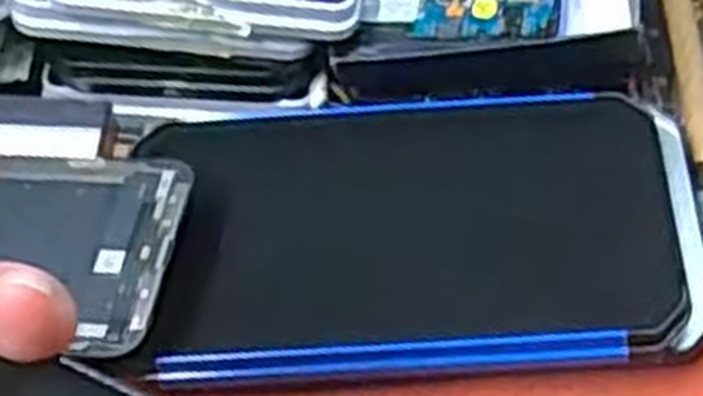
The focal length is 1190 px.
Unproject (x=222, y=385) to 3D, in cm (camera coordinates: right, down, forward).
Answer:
(-3.9, 5.6, 36.7)

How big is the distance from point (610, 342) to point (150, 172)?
0.15 m

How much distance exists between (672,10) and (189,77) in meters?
0.18

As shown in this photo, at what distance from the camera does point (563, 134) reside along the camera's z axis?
0.39 metres

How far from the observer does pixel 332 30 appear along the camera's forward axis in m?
0.38

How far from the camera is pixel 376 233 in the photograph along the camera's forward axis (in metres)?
0.39

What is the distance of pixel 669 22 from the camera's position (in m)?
0.43

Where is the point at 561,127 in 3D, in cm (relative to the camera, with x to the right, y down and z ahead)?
(7.0, -2.4, 39.2)

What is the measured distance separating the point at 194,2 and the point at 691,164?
0.563 ft

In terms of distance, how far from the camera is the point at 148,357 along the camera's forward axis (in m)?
0.35

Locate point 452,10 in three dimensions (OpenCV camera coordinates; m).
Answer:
(0.034, -0.062, 0.390)

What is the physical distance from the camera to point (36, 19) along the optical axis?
1.277ft

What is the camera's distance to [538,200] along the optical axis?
0.39m

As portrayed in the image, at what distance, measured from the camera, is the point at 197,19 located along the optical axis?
38.1cm

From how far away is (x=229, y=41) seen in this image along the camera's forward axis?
0.39 m
